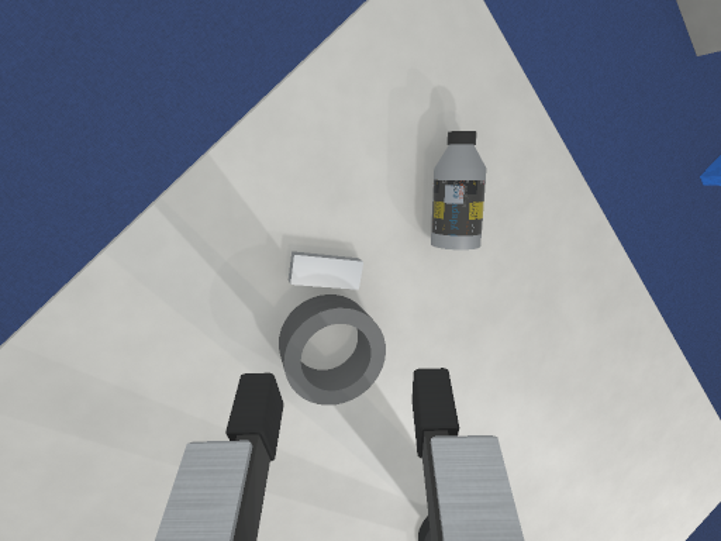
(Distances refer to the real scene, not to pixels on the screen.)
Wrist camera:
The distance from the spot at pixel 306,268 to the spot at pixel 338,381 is 0.13 meters.
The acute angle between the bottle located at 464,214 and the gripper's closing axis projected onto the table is 87 degrees.
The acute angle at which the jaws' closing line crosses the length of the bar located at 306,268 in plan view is 12 degrees.
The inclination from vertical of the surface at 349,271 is 90 degrees.
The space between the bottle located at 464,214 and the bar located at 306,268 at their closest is 0.08 meters.
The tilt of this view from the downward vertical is 22 degrees.
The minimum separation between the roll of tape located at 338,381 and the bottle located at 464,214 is 0.10 meters.
